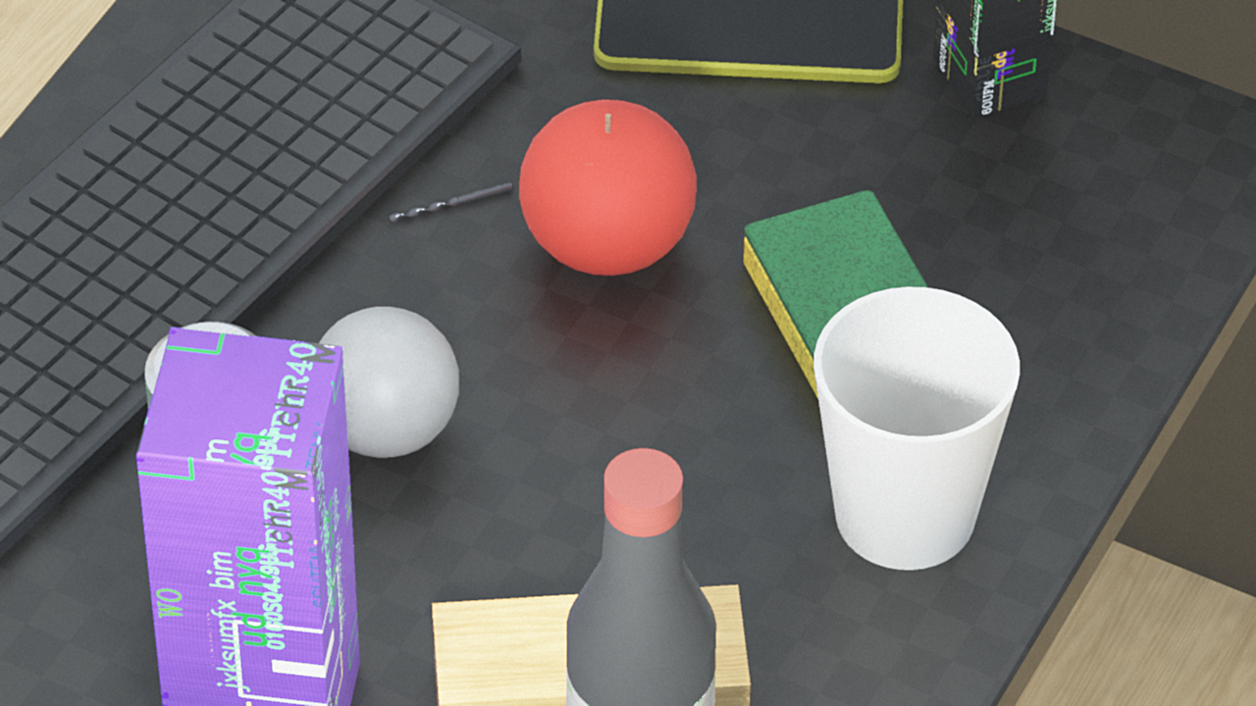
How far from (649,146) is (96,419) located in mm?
276

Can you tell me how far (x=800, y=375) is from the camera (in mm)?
2285

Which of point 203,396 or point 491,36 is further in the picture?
point 491,36

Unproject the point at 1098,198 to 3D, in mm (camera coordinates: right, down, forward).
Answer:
(219, -72, 2357)

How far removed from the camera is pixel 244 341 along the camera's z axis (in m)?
2.020

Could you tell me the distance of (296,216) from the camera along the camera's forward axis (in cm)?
232.4

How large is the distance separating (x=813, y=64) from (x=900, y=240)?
0.439 ft

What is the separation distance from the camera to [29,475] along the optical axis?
2222mm

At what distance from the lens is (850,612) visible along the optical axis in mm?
2196

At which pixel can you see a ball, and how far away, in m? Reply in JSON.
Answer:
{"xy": [394, 379], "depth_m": 2.204}

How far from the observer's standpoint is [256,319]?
2305 millimetres

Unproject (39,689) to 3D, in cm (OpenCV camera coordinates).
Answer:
(-25.1, 14.4, 216.6)

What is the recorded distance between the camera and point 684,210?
7.519 ft

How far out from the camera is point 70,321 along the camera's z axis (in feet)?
7.483

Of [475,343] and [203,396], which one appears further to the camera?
[475,343]

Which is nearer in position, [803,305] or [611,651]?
[611,651]

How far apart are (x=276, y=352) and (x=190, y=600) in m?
0.111

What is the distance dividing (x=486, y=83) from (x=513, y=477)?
23.3cm

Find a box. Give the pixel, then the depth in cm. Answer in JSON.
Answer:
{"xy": [250, 523], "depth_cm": 200.5}
